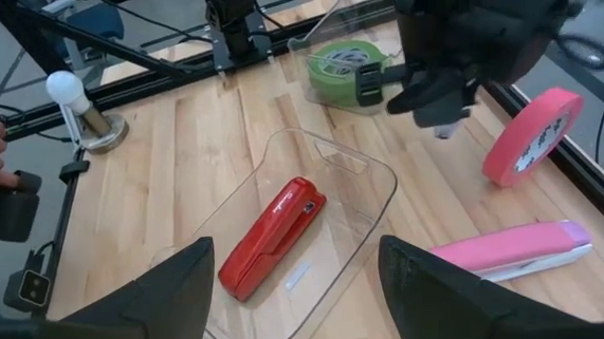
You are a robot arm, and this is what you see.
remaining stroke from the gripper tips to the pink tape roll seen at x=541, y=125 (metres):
0.258
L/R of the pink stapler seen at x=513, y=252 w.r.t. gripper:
right
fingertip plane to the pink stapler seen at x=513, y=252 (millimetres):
189
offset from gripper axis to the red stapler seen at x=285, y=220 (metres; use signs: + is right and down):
(+0.012, +0.124)
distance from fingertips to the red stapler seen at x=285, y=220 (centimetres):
31.2
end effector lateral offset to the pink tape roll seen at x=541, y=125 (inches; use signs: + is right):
+10.8
